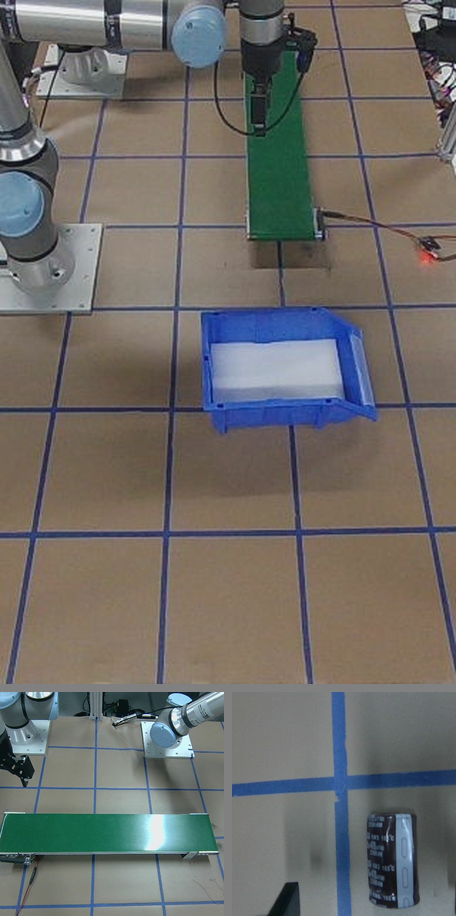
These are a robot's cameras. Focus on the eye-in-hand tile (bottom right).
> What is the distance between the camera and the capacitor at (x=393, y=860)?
Around 13.9 cm.
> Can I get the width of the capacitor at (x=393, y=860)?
Around 2.8 cm.
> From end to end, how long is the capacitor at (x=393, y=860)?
Around 5.1 cm.
